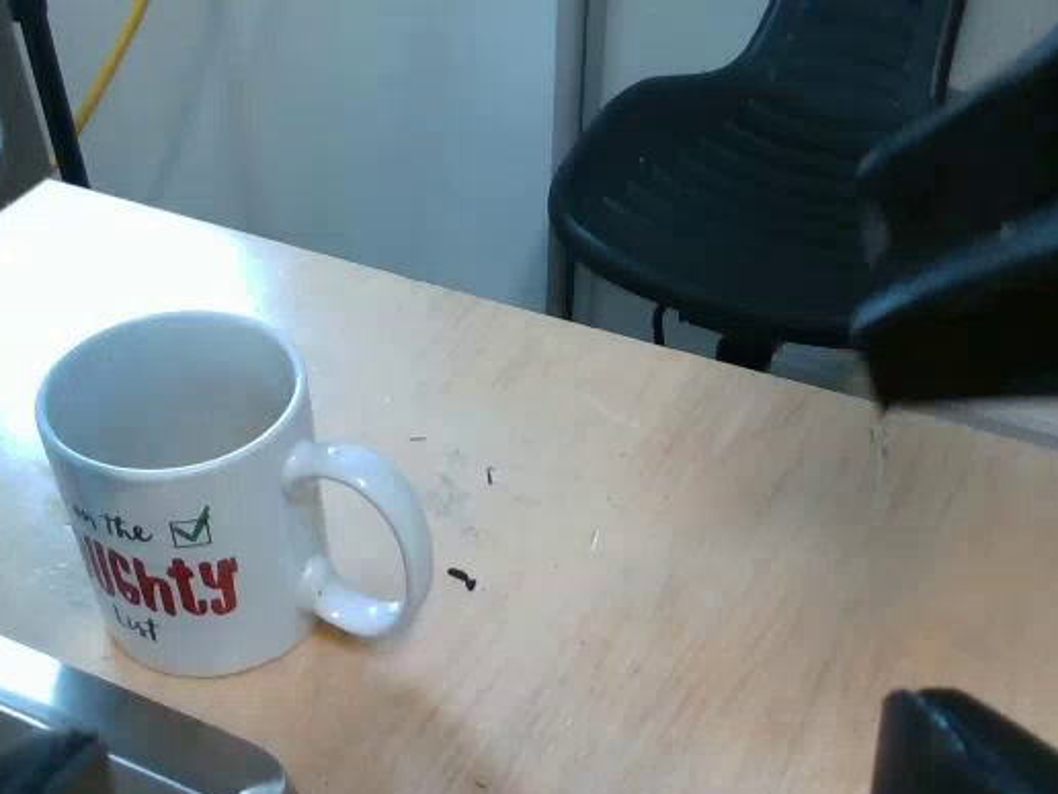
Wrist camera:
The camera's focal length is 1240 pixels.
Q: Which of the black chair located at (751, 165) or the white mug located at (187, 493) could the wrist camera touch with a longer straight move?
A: The black chair
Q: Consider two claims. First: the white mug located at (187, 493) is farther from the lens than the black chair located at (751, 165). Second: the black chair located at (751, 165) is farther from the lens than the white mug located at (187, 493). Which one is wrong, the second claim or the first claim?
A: The first claim
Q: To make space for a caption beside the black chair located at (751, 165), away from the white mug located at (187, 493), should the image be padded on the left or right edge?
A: Right
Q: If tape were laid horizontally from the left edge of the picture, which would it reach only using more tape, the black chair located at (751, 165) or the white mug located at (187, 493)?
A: The black chair
